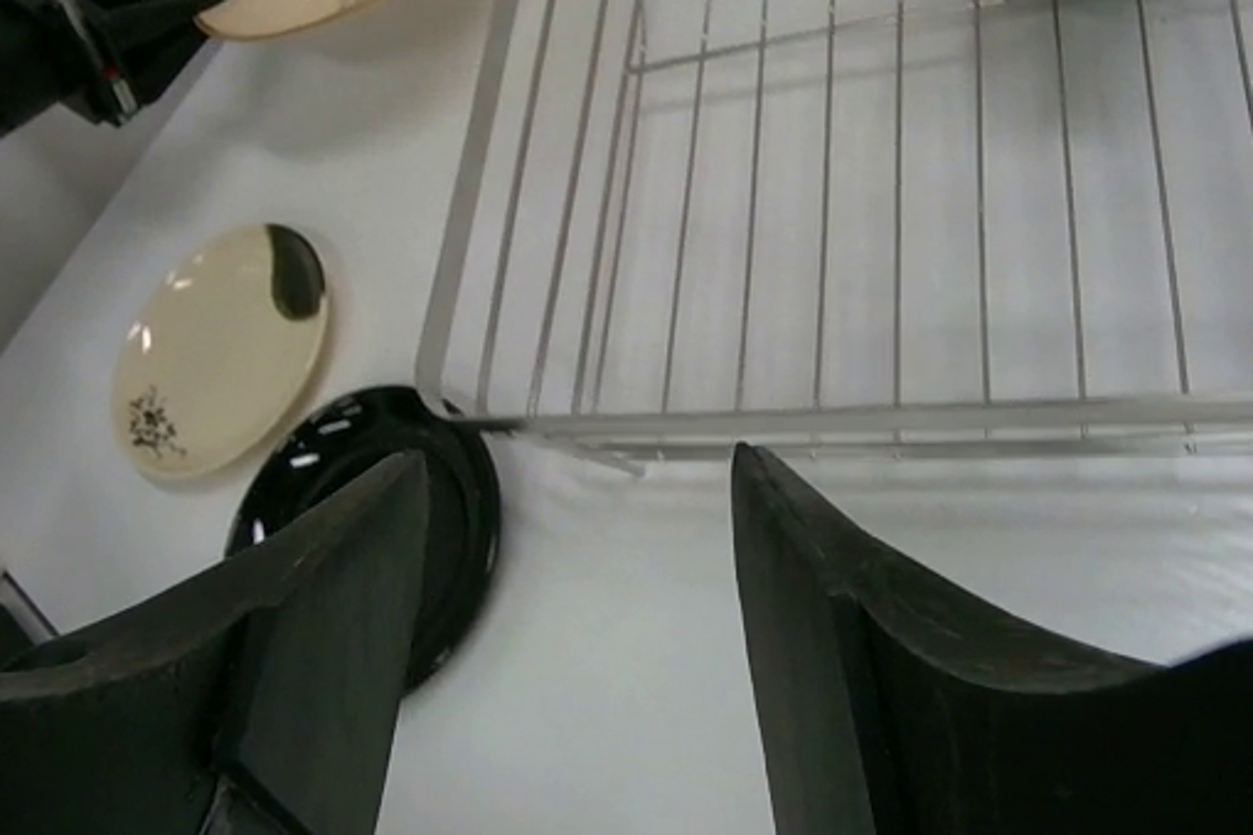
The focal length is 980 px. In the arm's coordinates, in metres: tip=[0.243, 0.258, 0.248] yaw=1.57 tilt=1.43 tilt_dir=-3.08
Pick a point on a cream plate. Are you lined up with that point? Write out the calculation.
Cream plate: at (222, 346)
Spot straight below the gripper: (887, 718)
Error right in the picture: about -0.327 m
Error up in the picture: about 0.220 m
Picture right, in the arm's axes = (cos(yaw), sin(yaw)) = (cos(1.57), sin(1.57)) = (0.001, 1.000)
Picture up, in the arm's axes = (-sin(yaw), cos(yaw)) = (-1.000, 0.001)
Move = error right * picture right + error up * picture up = -0.327 * (0.001, 1.000) + 0.220 * (-1.000, 0.001) = (-0.220, -0.327) m
Target = tip + move = (0.243, 0.258) + (-0.220, -0.327) = (0.023, -0.069) m
Length of the move = sqrt((-0.220)^2 + (-0.327)^2) = 0.394 m
Lined up (within 0.02 m)? 0.394 >= 0.02, so no
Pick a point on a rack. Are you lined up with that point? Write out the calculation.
Rack: at (796, 193)
Spot straight below the gripper: (887, 718)
Error right in the picture: about -0.004 m
Error up in the picture: about 0.218 m
Picture right, in the arm's axes = (cos(yaw), sin(yaw)) = (cos(1.57), sin(1.57)) = (0.001, 1.000)
Picture up, in the arm's axes = (-sin(yaw), cos(yaw)) = (-1.000, 0.001)
Move = error right * picture right + error up * picture up = -0.004 * (0.001, 1.000) + 0.218 * (-1.000, 0.001) = (-0.218, -0.004) m
Target = tip + move = (0.243, 0.258) + (-0.218, -0.004) = (0.025, 0.254) m
Length of the move = sqrt((-0.218)^2 + (-0.004)^2) = 0.218 m
Lined up (within 0.02 m)? 0.218 >= 0.02, so no
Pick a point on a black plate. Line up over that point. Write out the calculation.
Black plate: at (375, 424)
Spot straight below the gripper: (887, 718)
Error right in the picture: about -0.206 m
Error up in the picture: about 0.141 m
Picture right, in the arm's axes = (cos(yaw), sin(yaw)) = (cos(1.57), sin(1.57)) = (0.001, 1.000)
Picture up, in the arm's axes = (-sin(yaw), cos(yaw)) = (-1.000, 0.001)
Move = error right * picture right + error up * picture up = -0.206 * (0.001, 1.000) + 0.141 * (-1.000, 0.001) = (-0.141, -0.206) m
Target = tip + move = (0.243, 0.258) + (-0.141, -0.206) = (0.102, 0.052) m
Length of the move = sqrt((-0.141)^2 + (-0.206)^2) = 0.250 m
Lined up before the move (within 0.02 m)? 0.250 >= 0.02, so no
